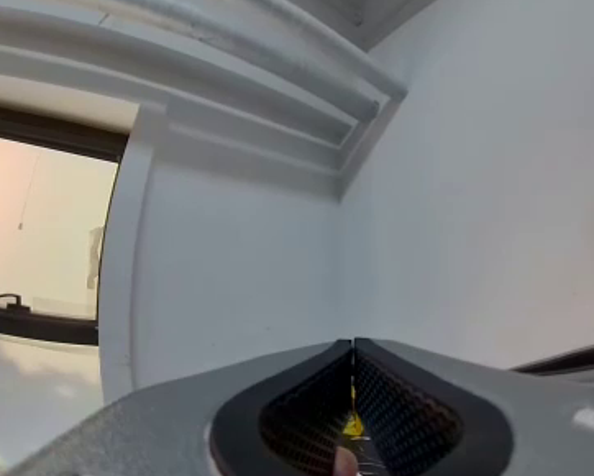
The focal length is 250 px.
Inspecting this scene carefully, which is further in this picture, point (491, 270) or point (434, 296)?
point (434, 296)

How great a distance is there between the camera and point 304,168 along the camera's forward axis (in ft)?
4.273

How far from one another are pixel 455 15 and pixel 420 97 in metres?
0.491

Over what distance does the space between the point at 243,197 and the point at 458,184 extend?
899 millimetres

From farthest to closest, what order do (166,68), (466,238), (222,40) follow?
1. (166,68)
2. (222,40)
3. (466,238)

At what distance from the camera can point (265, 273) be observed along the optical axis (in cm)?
112.0

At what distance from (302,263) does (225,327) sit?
0.450 metres

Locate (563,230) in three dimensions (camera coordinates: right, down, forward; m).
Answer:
(0.721, -0.006, 0.435)

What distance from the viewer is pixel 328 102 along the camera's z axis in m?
1.129

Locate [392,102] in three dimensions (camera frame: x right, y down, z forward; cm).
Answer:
(46.5, -69.8, 108.7)

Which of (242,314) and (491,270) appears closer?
(491,270)

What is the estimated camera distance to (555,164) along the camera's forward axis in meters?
0.454

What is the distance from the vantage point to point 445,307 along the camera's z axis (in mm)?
756

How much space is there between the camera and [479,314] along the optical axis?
0.643 m

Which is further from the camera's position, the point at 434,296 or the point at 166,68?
the point at 166,68

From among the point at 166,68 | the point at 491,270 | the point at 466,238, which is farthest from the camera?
the point at 166,68

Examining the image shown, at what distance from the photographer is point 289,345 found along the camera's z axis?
1.113 m

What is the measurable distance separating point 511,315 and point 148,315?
123.2cm

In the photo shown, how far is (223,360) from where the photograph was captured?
98.1cm

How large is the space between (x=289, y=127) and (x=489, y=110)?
0.982 meters

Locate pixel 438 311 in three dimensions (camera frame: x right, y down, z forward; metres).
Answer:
(0.497, 0.275, 0.778)

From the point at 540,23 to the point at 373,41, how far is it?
109.1 cm

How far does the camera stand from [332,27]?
1481mm
